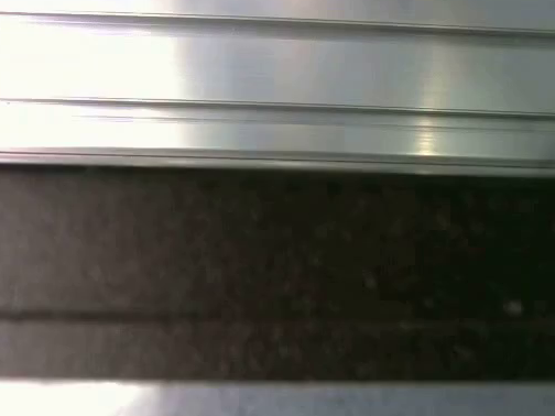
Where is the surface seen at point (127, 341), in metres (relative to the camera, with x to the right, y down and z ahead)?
(-0.054, 0.048, 0.154)

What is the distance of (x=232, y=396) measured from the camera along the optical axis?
15.2cm

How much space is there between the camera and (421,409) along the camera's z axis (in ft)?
0.525

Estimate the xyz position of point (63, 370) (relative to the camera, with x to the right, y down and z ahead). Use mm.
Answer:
(-79, 60, 158)

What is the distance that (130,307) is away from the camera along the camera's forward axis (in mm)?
155

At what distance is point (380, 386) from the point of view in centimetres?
15.5

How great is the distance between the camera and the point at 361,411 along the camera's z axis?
156 mm

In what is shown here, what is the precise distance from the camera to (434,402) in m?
0.161

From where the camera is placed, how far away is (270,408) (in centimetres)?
15.3

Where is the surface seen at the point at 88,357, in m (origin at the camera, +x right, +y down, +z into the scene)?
(-0.069, 0.055, 0.156)

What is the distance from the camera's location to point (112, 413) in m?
0.154

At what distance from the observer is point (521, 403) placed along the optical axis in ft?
0.540
